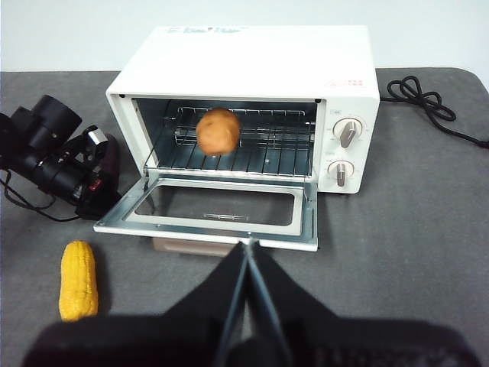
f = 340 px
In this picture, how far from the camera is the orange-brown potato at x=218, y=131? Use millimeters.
Maybe 499 millimeters.
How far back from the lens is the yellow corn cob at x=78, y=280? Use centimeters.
45.2 centimeters or so.
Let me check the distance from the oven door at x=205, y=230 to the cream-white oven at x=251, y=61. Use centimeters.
I get 24.9 centimeters.
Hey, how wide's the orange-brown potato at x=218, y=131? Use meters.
Best guess: 0.067 meters.
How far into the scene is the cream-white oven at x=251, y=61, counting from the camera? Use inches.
Around 19.6 inches.
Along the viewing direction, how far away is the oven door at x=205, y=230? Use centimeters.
Depth: 45.7 centimeters.
